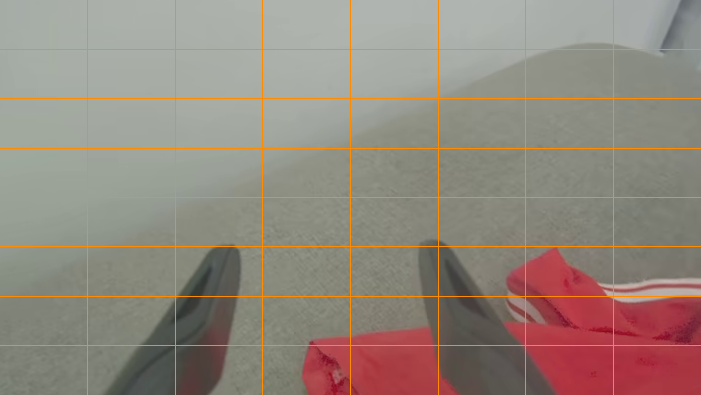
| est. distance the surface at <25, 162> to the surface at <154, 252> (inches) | 7.0 |
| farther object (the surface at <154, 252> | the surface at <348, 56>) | surface at <348, 56> |
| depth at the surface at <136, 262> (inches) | 12.5 |
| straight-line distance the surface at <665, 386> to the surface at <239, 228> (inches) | 10.5 |
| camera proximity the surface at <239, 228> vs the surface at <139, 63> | surface at <239, 228> |
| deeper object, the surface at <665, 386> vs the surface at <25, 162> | surface at <25, 162> |
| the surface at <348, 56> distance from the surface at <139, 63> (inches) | 9.2 |
